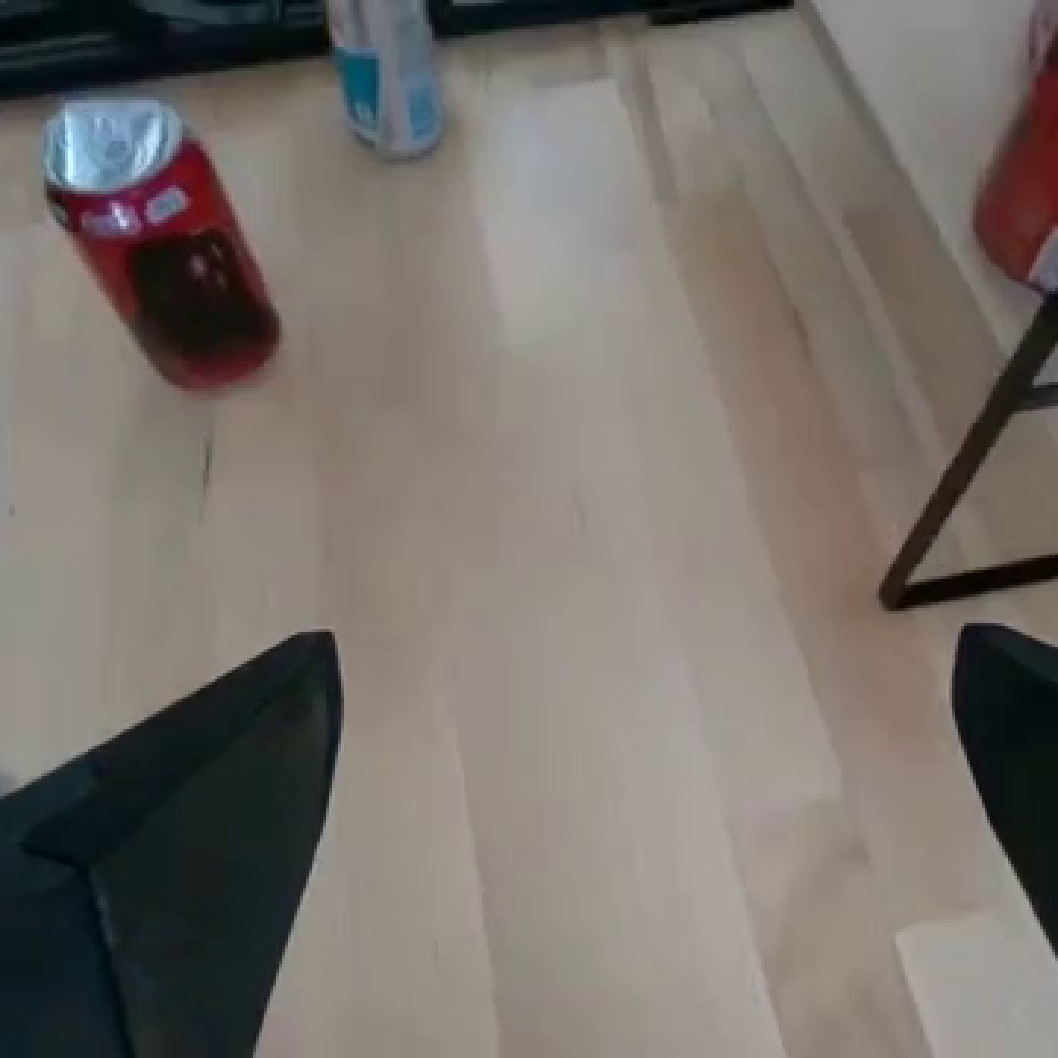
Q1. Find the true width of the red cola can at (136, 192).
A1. About 6.1 centimeters

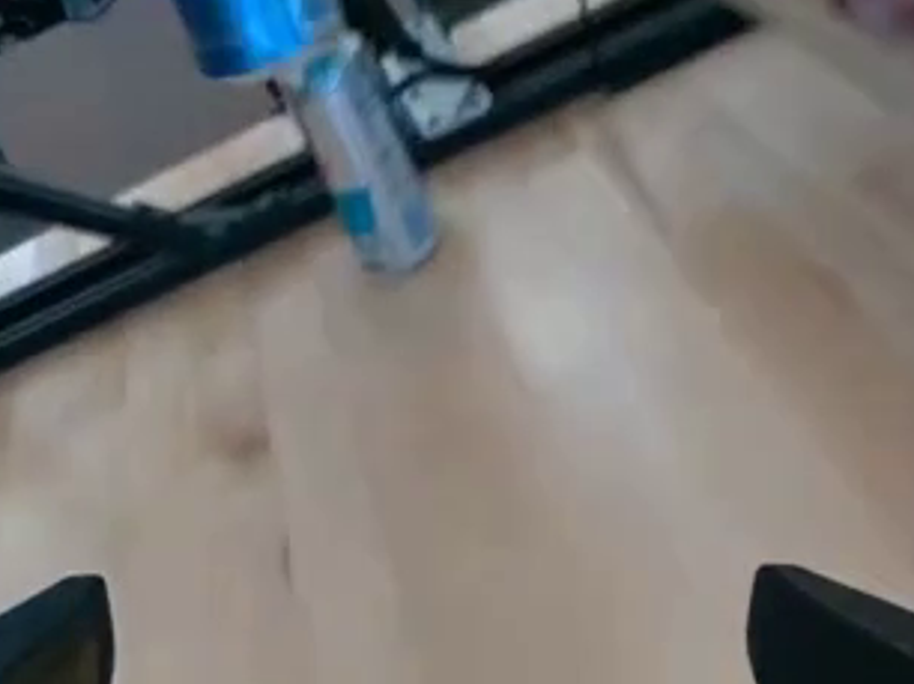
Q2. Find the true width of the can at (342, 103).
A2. About 4.8 centimeters

